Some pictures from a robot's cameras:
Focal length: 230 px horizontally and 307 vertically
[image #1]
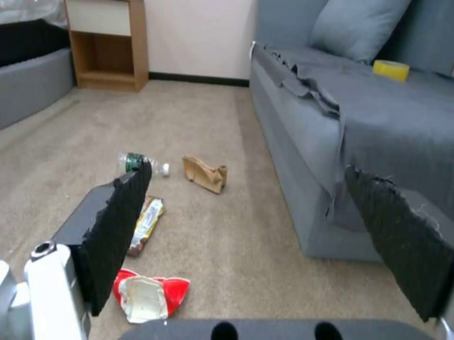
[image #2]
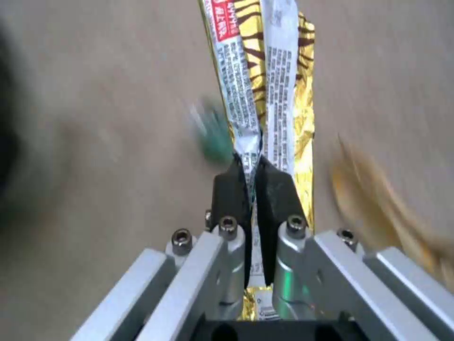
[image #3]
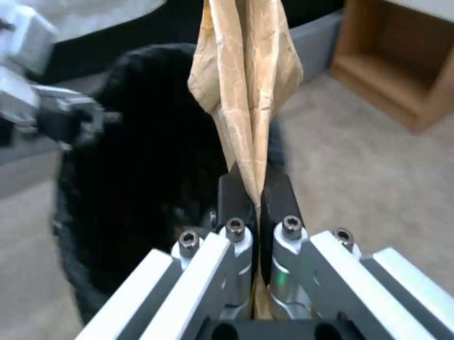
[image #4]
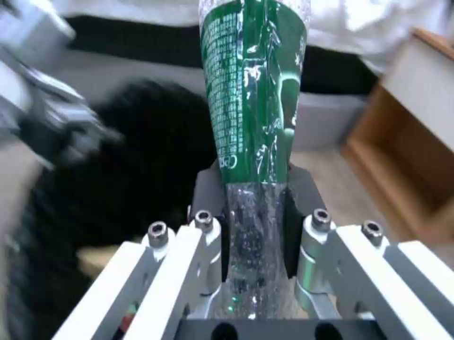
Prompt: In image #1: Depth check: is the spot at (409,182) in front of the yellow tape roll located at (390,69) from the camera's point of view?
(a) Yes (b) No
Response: (a) Yes

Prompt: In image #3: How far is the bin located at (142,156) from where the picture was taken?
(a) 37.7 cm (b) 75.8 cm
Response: (a) 37.7 cm

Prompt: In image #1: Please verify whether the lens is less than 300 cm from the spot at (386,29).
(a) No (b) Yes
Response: (b) Yes

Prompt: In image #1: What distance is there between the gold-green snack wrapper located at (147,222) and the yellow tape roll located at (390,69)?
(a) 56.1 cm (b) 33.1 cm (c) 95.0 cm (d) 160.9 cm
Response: (c) 95.0 cm

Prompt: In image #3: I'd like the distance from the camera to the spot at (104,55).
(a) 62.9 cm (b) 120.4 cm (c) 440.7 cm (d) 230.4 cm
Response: (a) 62.9 cm

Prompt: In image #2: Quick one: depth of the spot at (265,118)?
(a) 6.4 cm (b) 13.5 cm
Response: (b) 13.5 cm

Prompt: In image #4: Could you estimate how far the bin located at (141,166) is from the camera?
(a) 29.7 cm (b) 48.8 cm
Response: (a) 29.7 cm

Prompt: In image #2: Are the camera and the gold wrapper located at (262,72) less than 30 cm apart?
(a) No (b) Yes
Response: (b) Yes

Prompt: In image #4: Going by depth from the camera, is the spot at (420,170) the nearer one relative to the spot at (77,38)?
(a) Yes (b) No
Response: (b) No

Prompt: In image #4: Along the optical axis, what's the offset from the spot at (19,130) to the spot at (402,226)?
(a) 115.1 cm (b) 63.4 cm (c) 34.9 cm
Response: (b) 63.4 cm

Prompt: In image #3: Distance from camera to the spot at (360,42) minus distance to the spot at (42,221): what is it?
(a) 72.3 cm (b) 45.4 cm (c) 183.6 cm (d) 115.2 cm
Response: (b) 45.4 cm

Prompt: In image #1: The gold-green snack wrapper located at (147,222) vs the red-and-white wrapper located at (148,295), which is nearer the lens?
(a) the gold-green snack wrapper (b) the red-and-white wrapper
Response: (b) the red-and-white wrapper

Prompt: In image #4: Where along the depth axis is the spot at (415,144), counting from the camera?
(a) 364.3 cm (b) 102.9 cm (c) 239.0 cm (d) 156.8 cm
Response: (b) 102.9 cm

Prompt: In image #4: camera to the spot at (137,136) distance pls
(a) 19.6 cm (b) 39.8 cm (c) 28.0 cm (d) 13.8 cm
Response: (c) 28.0 cm

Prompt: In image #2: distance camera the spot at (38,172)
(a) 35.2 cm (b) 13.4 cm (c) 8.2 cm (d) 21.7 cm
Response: (a) 35.2 cm

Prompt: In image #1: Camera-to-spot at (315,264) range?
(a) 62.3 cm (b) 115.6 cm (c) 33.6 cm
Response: (a) 62.3 cm

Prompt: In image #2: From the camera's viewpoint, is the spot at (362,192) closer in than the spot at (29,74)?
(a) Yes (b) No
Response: (a) Yes

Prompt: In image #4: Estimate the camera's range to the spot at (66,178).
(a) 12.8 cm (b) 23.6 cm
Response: (b) 23.6 cm

